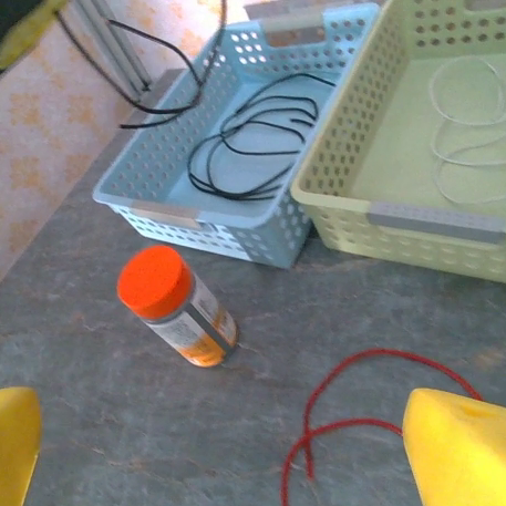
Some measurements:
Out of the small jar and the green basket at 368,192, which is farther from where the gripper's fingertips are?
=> the green basket
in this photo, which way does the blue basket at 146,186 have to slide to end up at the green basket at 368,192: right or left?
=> right
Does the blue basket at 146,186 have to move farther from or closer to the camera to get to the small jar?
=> closer
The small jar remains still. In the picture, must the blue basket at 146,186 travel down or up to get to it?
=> down
